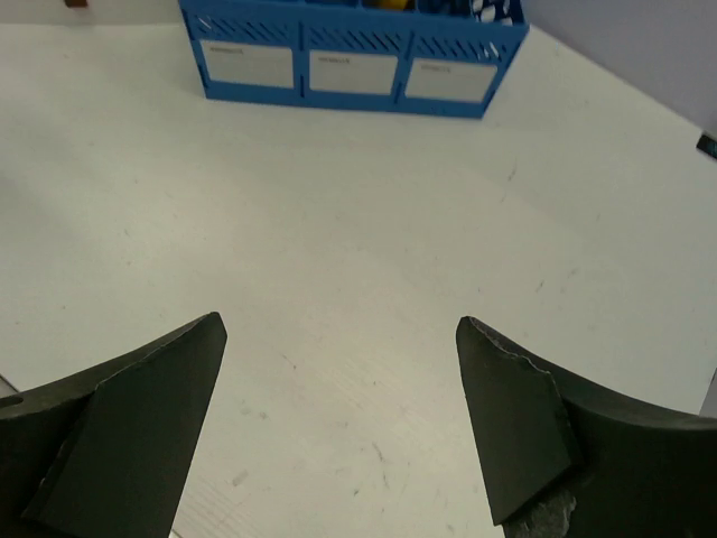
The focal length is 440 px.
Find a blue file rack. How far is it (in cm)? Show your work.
Position in the image: (347, 62)
Edges: (195, 58), (512, 58)
Apparent size = 512 - 195 = 317 px
Real size: about 31.5 cm
Distance from the camera = focal length * real size / apparent size = 440 * 31.5 / 317 = 43.7 cm
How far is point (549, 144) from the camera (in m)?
0.51
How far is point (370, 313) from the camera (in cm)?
41.7
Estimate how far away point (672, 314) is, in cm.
45.0
